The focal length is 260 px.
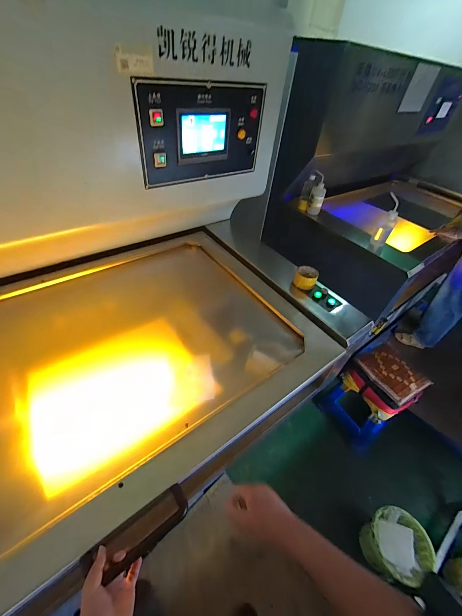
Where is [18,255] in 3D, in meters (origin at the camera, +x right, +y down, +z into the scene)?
(-0.690, -0.169, 0.837)

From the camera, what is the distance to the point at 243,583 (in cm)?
94.8

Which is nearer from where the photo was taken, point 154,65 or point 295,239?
point 154,65

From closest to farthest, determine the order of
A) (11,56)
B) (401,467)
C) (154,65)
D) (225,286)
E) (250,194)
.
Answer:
1. (11,56)
2. (154,65)
3. (250,194)
4. (225,286)
5. (401,467)

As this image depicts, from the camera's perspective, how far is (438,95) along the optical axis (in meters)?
1.603

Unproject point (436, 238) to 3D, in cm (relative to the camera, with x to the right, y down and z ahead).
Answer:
(117.7, -40.1, 148.2)

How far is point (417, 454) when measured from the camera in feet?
4.938

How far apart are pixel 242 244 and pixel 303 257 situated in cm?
41.7

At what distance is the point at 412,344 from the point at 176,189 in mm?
1982

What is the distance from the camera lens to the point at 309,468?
60.19 inches

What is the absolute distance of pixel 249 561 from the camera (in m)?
0.974

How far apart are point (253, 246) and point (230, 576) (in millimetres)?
1620

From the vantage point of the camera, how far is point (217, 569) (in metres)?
0.994

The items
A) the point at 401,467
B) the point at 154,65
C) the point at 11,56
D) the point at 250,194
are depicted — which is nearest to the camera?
the point at 11,56

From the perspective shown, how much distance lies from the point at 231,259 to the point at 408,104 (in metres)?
1.562

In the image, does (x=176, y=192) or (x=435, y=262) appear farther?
(x=435, y=262)

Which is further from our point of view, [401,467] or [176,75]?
[401,467]

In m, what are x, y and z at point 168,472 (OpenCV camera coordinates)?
(-0.224, 0.585, 0.918)

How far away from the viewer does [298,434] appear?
157.6 centimetres

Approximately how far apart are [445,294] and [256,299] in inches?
59.06

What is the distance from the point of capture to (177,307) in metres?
1.219

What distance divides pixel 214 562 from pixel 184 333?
2.998 ft

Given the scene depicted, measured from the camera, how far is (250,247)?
172.6 centimetres
